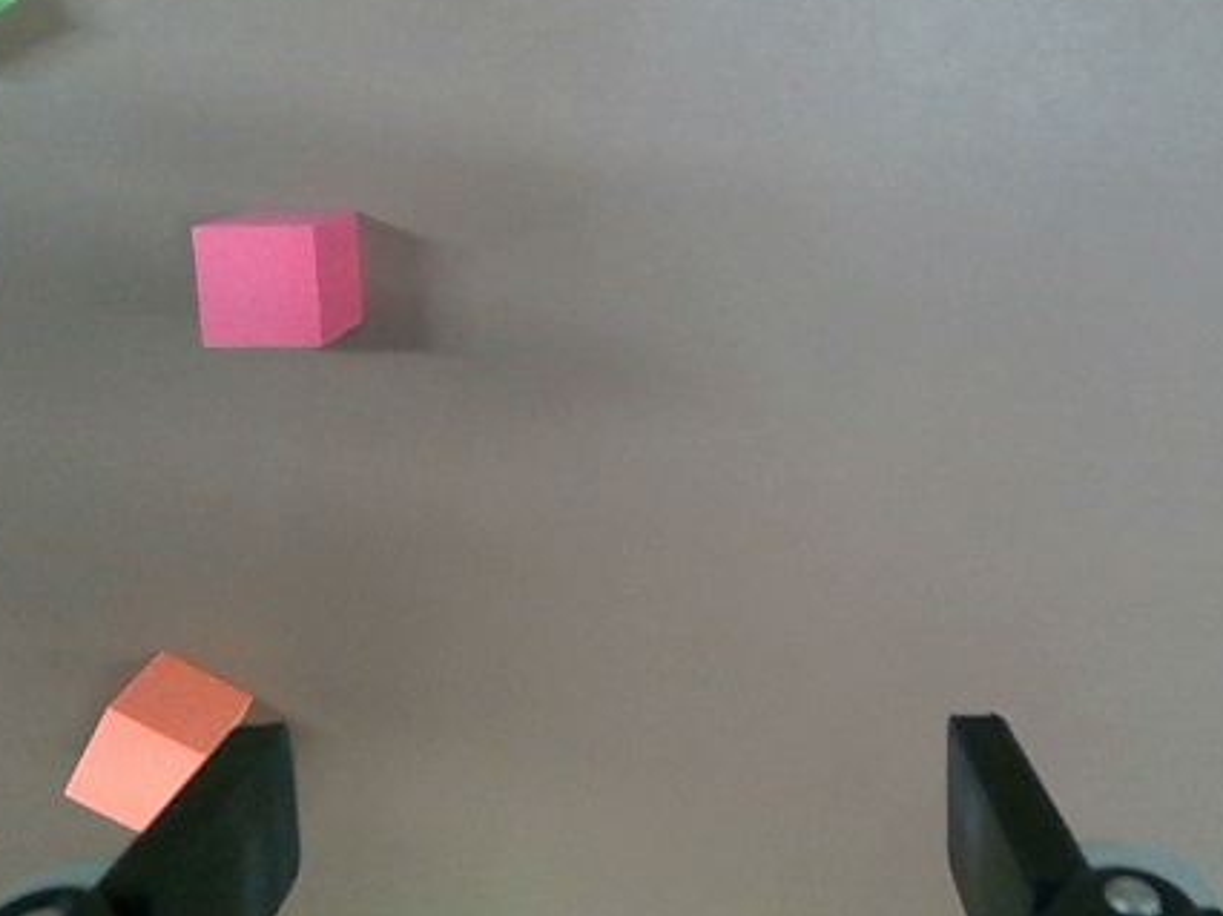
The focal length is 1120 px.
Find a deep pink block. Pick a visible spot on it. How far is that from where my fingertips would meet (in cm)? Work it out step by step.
Where the fingertips would meet: pixel (626, 733), depth ~ 16.4 cm
Deep pink block: pixel (274, 268), depth ~ 52.5 cm
Forward = object depth - fingertip depth = 52.5 - 16.4 = 36.1 cm
Right of the fingertips ~ -19.0 cm
Down from the fingertips ~ -8.8 cm
Distance = sqrt(forward**2 + right**2 + down**2) = sqrt(36.1**2 + (-19.0)**2 + (-8.8)**2) = 41.7 cm
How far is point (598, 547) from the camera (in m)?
0.617
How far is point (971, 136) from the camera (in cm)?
55.5
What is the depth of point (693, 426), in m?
0.598
